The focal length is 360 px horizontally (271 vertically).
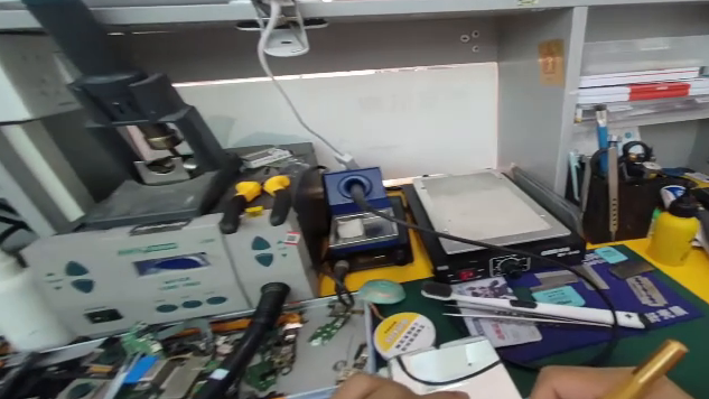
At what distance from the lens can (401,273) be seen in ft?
1.340

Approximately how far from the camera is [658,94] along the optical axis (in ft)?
1.029

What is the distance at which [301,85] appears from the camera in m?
0.474

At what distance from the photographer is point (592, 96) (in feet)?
1.058

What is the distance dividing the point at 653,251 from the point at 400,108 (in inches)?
15.49

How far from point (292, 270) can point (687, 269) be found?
0.382 m

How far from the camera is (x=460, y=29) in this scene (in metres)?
0.432

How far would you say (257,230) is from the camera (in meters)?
0.329

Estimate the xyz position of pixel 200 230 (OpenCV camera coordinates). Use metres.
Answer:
(-0.115, 0.028, 0.322)

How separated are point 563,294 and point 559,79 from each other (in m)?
0.283

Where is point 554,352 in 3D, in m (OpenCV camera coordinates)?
(0.156, 0.155, 0.286)

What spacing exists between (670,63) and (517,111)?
0.193 metres

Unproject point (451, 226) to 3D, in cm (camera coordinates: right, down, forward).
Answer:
(10.2, 3.7, 37.6)

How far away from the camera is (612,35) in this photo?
377mm

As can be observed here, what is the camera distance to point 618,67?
32.0 centimetres

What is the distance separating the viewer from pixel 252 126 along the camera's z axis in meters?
0.527

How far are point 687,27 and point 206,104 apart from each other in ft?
2.193
